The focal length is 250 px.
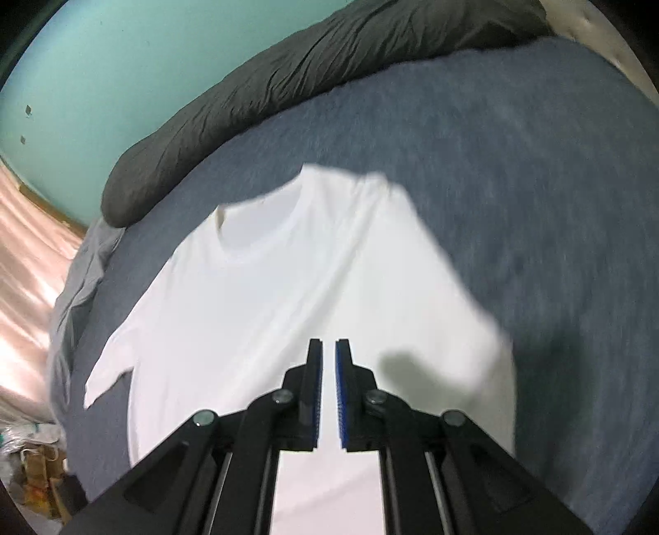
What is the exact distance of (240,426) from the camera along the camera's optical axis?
0.068 meters

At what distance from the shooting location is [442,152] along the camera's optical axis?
26.1 cm

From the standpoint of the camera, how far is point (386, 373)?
0.177m

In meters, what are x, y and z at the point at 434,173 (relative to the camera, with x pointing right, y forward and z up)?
(0.123, 0.253, 0.125)

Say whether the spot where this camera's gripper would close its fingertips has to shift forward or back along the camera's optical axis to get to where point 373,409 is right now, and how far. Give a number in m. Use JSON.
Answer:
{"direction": "back", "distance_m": 0.055}

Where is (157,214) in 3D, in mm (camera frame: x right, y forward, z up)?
(-571, 692, 226)

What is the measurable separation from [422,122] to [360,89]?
27.2 centimetres

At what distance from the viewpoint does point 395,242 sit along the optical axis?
0.225 metres

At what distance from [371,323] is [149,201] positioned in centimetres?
93.9

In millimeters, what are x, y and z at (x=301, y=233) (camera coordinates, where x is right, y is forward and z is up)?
(-31, 297, 57)

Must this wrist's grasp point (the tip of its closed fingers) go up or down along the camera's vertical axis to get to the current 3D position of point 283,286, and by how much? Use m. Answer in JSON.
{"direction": "up", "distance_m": 0.031}

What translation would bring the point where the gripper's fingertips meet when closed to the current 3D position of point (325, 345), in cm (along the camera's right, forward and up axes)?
(-0.3, 8.1, -1.9)

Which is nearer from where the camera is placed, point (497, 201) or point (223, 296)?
point (497, 201)

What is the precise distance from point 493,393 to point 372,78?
0.676m

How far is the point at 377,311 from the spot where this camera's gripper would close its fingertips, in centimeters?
8.6

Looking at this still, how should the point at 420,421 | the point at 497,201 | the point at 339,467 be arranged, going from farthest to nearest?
the point at 497,201
the point at 339,467
the point at 420,421

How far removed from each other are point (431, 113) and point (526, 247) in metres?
0.273

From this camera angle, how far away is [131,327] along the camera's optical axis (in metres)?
0.409

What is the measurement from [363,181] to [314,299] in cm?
15.1

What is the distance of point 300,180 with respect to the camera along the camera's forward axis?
0.346 m

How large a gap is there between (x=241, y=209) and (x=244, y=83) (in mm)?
463

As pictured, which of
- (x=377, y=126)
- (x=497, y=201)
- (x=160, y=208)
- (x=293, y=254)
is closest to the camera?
(x=497, y=201)

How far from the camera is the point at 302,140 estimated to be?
0.439 m

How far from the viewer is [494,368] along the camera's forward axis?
0.139m

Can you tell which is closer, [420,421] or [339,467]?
[420,421]

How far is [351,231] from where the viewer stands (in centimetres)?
25.6

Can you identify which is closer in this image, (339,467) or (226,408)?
(339,467)
